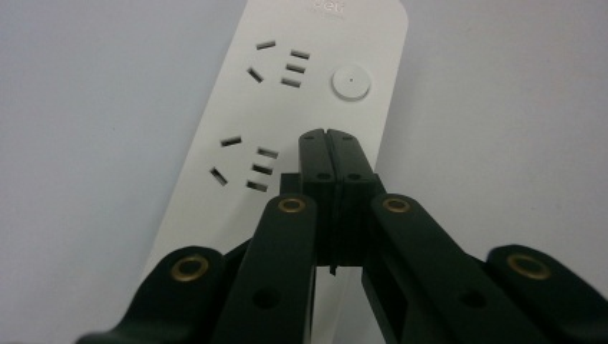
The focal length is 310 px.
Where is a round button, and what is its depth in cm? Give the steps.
Location: (352, 82)
Edges: (335, 75), (368, 91)
Span in the image = sqrt((368 - 335)**2 + (91 - 75)**2) = 37 px
Real span ~ 1.4 cm
Distance = focal length * real span / span in the image = 310 * 1.4 / 37 = 11.7 cm
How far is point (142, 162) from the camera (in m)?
0.14
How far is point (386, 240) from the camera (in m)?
0.07
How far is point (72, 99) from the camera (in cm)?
15.2
